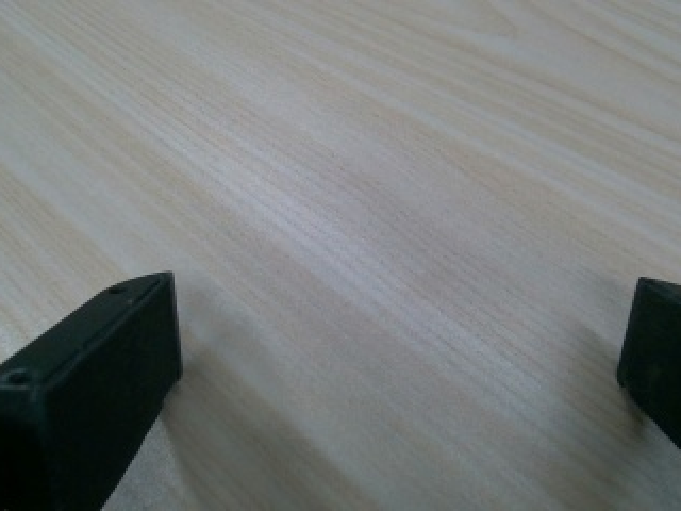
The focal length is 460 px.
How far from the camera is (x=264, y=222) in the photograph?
0.115 meters

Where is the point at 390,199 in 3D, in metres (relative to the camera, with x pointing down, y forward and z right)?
(-0.014, 0.117, 0.013)

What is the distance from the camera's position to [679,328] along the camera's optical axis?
69 millimetres

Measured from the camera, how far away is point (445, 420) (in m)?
0.092

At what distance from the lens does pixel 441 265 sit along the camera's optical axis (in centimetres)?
10.8

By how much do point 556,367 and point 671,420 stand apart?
2.6 cm

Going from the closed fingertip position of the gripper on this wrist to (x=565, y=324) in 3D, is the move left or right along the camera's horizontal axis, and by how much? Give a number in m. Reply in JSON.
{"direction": "right", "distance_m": 0.038}

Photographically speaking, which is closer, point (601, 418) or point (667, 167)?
point (601, 418)

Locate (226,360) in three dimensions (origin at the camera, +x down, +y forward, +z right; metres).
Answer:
(0.022, 0.099, -0.024)

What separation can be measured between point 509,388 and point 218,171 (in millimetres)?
88

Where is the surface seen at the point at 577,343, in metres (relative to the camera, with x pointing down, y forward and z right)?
(0.019, 0.099, 0.052)

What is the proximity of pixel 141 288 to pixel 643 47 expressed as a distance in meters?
0.159

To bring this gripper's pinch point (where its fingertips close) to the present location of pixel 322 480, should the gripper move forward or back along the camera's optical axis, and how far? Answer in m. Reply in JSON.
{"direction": "back", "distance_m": 0.024}

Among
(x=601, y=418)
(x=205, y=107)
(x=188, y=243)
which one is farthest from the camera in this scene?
(x=205, y=107)

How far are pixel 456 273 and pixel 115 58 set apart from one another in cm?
12.1

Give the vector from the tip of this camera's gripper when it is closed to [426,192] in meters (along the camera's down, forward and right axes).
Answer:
(-0.022, 0.006, 0.010)

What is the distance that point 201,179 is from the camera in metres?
0.121

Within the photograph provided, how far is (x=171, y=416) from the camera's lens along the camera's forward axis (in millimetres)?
95

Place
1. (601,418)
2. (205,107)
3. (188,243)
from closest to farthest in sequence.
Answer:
(601,418), (188,243), (205,107)

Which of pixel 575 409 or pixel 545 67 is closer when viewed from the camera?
pixel 575 409

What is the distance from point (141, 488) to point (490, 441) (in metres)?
0.068

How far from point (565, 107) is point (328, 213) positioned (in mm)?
76

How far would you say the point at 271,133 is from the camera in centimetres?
12.8

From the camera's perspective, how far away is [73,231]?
0.377ft

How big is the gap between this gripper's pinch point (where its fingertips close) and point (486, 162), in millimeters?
42

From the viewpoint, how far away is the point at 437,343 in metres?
0.100

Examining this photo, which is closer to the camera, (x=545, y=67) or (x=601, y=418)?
(x=601, y=418)
